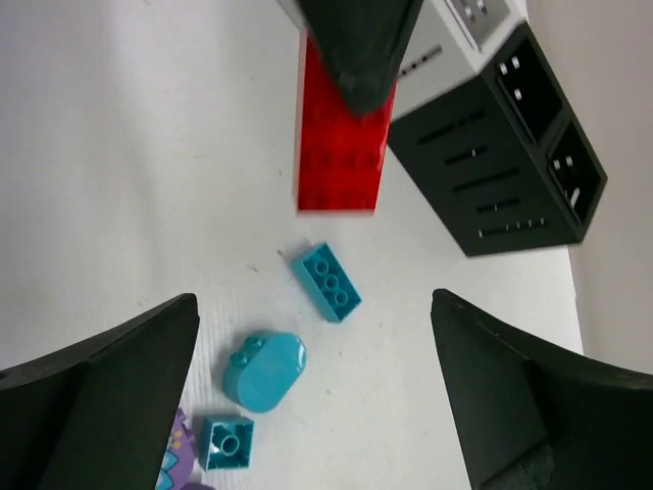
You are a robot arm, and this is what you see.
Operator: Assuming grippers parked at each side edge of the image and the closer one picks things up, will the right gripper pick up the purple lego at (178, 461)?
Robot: no
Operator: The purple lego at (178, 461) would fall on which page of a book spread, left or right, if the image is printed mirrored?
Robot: right
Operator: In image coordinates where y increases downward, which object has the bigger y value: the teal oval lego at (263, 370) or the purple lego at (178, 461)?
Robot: the purple lego
